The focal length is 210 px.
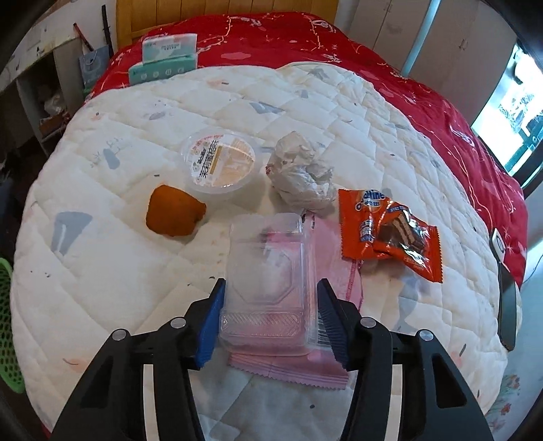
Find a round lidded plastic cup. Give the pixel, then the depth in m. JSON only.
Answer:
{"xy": [221, 163], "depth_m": 0.158}

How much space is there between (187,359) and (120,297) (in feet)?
0.286

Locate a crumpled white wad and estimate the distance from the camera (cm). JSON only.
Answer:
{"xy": [302, 173], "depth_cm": 14.0}

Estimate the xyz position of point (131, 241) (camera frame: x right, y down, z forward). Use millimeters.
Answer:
(-106, 8, 134)

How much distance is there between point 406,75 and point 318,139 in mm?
1849

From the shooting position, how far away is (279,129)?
23.4 centimetres

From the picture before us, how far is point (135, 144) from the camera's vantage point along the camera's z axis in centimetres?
18.5

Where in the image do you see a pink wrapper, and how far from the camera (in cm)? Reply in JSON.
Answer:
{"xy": [326, 370], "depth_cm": 10.6}

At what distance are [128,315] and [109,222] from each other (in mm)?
79

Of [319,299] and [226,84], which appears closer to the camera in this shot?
[319,299]

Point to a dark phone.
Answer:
(507, 305)

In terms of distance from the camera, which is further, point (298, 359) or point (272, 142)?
point (272, 142)

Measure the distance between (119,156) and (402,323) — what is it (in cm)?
30.2

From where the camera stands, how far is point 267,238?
0.401 ft

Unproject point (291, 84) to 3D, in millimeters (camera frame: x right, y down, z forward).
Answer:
(40, -282, 331)

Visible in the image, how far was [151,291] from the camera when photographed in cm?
12.1

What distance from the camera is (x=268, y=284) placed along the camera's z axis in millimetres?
113

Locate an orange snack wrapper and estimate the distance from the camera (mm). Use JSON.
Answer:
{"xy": [390, 234], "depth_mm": 142}

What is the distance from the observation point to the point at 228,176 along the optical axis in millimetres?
154

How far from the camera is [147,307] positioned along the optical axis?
114 millimetres

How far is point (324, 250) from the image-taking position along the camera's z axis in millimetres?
133

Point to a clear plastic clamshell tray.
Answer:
(268, 251)

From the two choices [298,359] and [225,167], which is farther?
[225,167]
